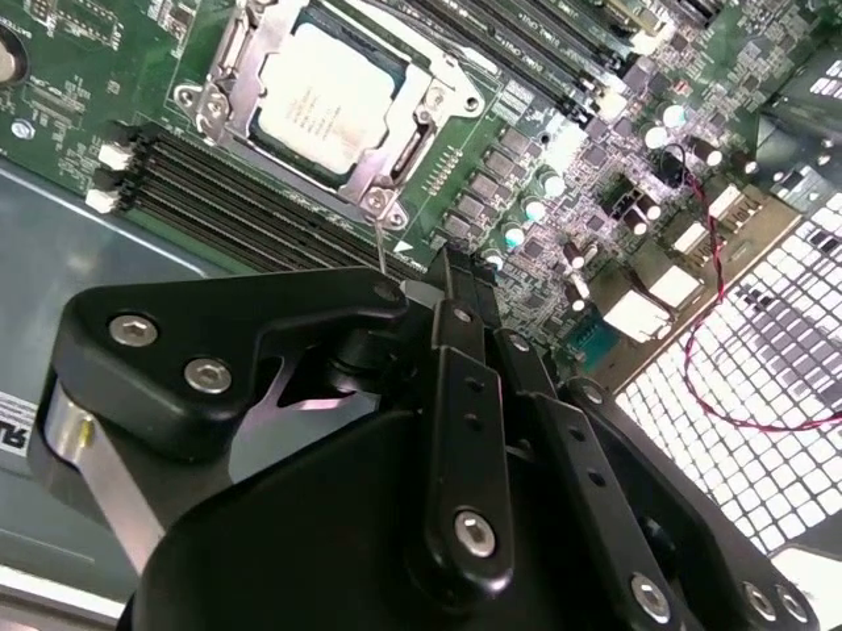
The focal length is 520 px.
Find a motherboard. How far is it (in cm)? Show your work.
Location: (533, 134)
Edges: (62, 186), (761, 186)
Size in pixels = 761 − 62 = 699 px
True size ≈ 28.6 cm
Distance = focal length × true size ÷ size in pixels = 520 × 28.6 ÷ 699 = 21.3 cm
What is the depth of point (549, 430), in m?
0.091
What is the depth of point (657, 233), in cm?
22.4
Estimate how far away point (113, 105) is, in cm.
20.1
